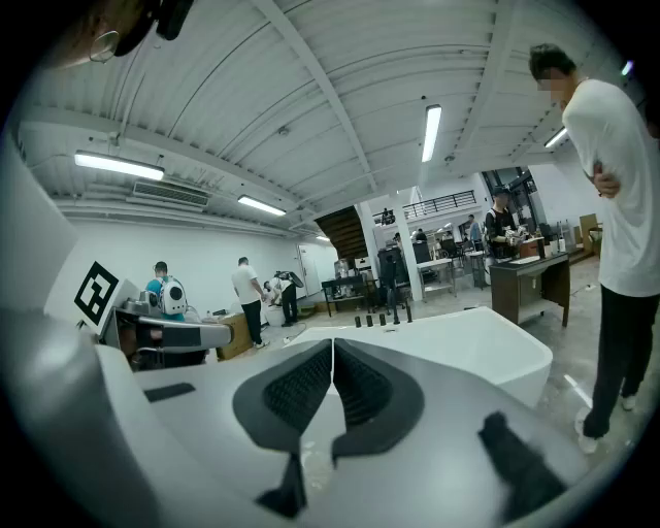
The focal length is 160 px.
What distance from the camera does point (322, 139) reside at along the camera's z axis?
191.6 cm

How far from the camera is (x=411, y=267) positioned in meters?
3.308

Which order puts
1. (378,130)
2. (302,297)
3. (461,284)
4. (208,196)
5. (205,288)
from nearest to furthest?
1. (378,130)
2. (208,196)
3. (205,288)
4. (461,284)
5. (302,297)

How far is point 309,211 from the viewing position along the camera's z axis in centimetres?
395.3

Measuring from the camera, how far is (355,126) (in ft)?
5.687

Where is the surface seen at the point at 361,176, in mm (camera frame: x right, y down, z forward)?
(547, -1668, 2734)

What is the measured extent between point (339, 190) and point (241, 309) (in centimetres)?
346.3

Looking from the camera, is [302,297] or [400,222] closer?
[400,222]

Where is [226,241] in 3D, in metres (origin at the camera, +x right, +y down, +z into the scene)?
(-2.587, -0.535, 3.338)

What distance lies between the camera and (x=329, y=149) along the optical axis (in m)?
2.142

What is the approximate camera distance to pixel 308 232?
5.309 metres

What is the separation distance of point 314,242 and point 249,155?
4.405 meters

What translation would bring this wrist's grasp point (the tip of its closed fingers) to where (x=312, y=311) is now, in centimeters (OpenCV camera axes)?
(-56.0, 132.2, 420.4)

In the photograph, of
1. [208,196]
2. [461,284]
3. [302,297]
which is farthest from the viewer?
[302,297]

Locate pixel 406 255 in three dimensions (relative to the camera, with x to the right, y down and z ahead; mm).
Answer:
(1678, -195, 3341)

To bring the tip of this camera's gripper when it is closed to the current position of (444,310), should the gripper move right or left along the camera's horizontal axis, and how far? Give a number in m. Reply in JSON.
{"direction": "right", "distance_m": 1.959}

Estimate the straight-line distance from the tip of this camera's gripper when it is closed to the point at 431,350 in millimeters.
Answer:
907

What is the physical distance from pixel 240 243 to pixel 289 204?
64.27 inches

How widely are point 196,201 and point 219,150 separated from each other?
1152mm

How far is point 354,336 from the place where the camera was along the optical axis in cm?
110.5

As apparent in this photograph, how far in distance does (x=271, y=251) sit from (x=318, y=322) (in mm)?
2651

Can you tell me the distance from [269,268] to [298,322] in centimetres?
185.0

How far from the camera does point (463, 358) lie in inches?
20.86

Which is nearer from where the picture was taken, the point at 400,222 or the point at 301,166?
the point at 301,166

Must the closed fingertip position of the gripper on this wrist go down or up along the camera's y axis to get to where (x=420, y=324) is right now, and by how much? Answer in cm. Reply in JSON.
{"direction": "down", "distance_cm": 39.0}

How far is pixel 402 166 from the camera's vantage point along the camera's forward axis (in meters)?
2.889
